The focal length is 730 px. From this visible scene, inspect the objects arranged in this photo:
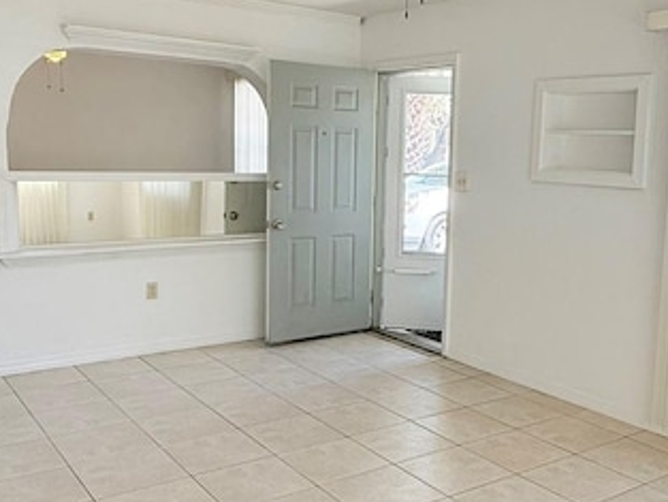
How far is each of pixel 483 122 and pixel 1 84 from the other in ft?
9.38

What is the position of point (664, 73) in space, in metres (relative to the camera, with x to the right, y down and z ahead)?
(1.67, -0.89, 3.50)

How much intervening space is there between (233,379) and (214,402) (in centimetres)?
43

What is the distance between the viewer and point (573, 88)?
4.00 metres

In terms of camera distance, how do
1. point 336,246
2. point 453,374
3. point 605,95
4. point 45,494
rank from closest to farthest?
point 45,494
point 605,95
point 453,374
point 336,246

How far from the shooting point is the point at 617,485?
121 inches

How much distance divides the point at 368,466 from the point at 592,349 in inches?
60.1

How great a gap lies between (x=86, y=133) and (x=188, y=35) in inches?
110

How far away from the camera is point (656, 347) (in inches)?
143

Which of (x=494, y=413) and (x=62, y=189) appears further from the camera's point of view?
(x=62, y=189)

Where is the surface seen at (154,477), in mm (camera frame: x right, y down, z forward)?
(-754, 976, 3290)

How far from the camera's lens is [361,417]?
3.95 meters

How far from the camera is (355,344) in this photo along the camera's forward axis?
542 centimetres

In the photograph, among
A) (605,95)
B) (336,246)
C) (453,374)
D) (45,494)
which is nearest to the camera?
(45,494)

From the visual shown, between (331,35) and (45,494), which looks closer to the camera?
(45,494)

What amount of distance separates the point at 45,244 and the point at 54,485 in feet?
6.59

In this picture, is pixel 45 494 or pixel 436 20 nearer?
pixel 45 494

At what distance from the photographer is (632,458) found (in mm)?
3361

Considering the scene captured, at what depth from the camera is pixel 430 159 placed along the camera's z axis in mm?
5734

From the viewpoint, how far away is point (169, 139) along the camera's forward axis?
7705 mm

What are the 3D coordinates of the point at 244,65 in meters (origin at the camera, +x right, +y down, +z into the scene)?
(-0.60, -1.30, 5.24)

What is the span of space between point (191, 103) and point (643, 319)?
5.40 meters

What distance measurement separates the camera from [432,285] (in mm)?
5778
